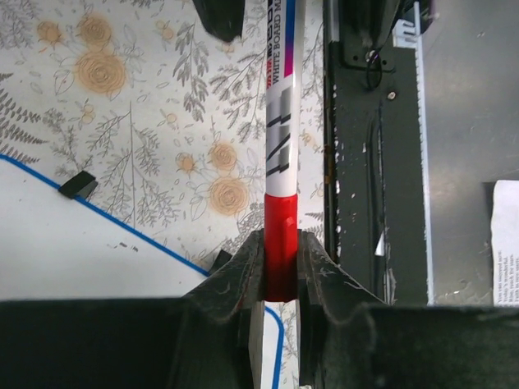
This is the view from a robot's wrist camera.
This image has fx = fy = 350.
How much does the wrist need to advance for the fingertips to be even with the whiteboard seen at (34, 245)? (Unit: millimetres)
52 millimetres

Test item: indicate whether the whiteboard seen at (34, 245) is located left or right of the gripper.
Left

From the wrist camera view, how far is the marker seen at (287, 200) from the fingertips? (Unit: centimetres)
4.1 centimetres

